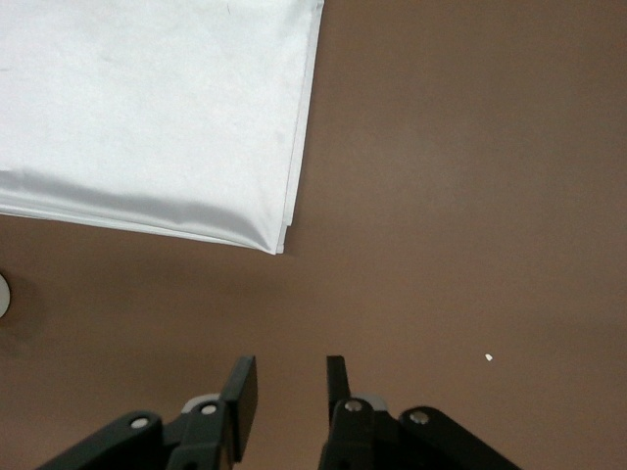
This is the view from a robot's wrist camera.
pixel (168, 117) range from camera:
48.4 centimeters
camera-to-pixel (531, 401) distance:
52.0 centimeters
camera range to pixel (439, 370):
51.8 centimeters
direct distance pixel (344, 164)–pixel (459, 375):
32.8 centimeters
pixel (570, 287) / pixel (531, 401) distance:
16.8 centimeters
